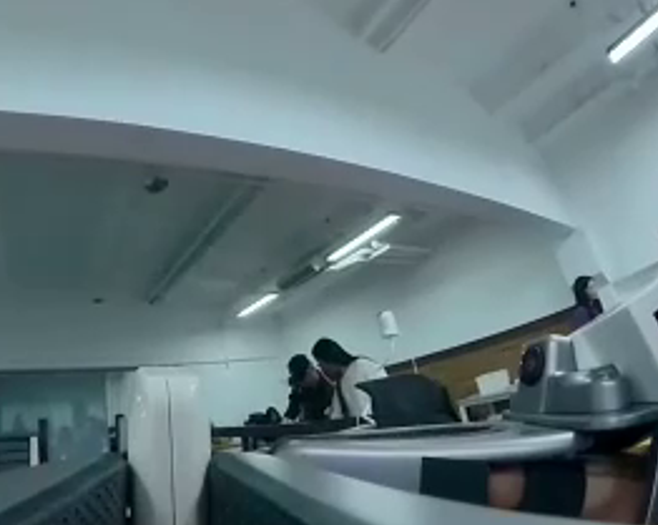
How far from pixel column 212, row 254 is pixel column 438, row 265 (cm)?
about 388.9 centimeters
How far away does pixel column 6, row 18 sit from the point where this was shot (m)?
about 1.171 meters
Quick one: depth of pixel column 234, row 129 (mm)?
about 1748 millimeters
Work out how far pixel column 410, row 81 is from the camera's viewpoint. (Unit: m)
about 3.507 meters
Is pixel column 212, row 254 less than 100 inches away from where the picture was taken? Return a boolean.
false
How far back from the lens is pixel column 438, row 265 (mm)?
about 6997 millimeters
